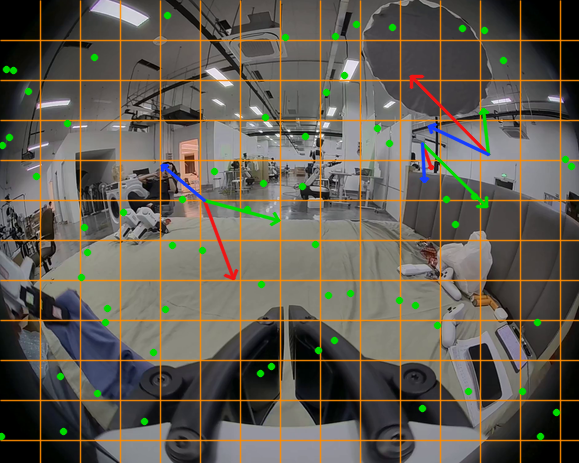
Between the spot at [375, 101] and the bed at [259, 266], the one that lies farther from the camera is the spot at [375, 101].
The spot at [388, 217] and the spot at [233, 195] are 417 cm apart.
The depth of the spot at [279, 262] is 59 cm.
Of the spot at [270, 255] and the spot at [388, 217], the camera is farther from the spot at [388, 217].
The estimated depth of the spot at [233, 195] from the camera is 500 cm.
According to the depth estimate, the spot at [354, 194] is 496 cm from the camera.
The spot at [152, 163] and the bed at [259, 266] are 808 cm apart.
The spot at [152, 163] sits 545 cm from the camera.
